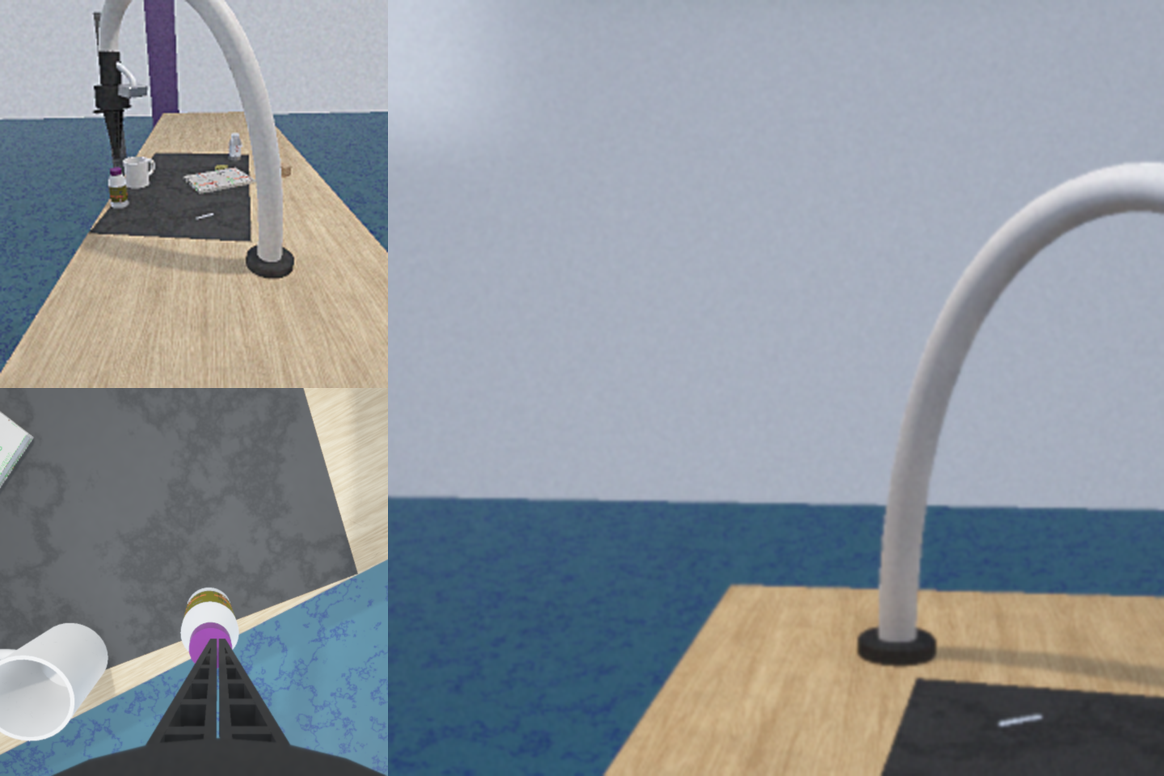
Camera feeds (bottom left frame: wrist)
Q1. Which is closer: the bottle at pixel column 208, row 621, the spot at pixel column 159, row 398?
A1. The bottle at pixel column 208, row 621.

Q2. From the camera, how far is the mug at pixel column 35, row 686? Measure in mm.
A2. 292 millimetres.

Q3. The spot at pixel column 338, row 603: how much farther than the spot at pixel column 236, row 594? Measure in mm.
A3. 636 millimetres.

Q4. Looking at this photo, what's the depth of the spot at pixel column 285, row 492? Measure in mm.
A4. 273 millimetres.

Q5. Camera-to-spot at pixel column 100, row 600 range? Measure in mm.
A5. 299 millimetres.

Q6. Estimate the camera's range to the spot at pixel column 44, row 473. Measure in mm.
A6. 280 millimetres.

Q7. Where along the depth axis is the spot at pixel column 3, row 485, counting from the camera? Measure in mm.
A7. 284 millimetres.

